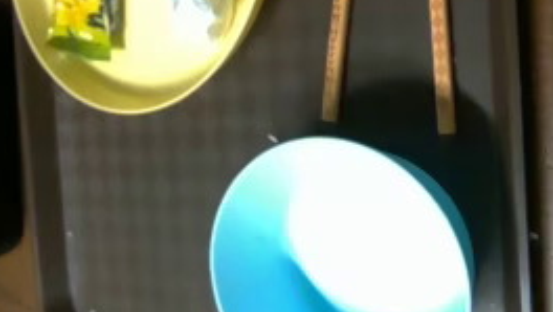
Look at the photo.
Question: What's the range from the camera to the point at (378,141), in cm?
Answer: 31.2 centimetres.

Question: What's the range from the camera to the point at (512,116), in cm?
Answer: 27.6 centimetres.

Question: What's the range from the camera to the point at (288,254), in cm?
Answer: 33.6 centimetres.

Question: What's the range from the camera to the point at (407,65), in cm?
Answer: 30.0 centimetres.

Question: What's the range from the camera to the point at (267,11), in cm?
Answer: 33.6 centimetres.

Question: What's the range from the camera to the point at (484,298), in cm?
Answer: 29.4 centimetres.

